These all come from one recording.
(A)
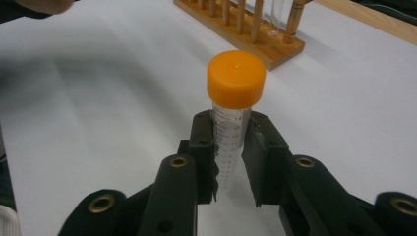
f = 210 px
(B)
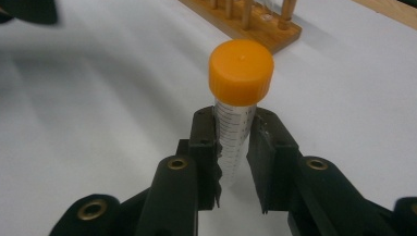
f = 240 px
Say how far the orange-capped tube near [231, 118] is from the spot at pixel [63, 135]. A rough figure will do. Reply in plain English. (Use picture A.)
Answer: Measured in 3D, the distance from the orange-capped tube near [231, 118] to the spot at pixel [63, 135] is 9 in.
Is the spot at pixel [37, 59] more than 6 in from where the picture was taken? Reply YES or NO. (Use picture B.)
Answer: YES.
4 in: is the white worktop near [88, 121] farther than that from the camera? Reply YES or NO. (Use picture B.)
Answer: YES.
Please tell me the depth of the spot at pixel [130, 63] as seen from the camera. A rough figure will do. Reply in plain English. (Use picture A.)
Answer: The camera sees the spot at pixel [130, 63] at a depth of 12 in.
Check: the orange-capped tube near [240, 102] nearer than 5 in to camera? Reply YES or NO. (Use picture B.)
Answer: YES.
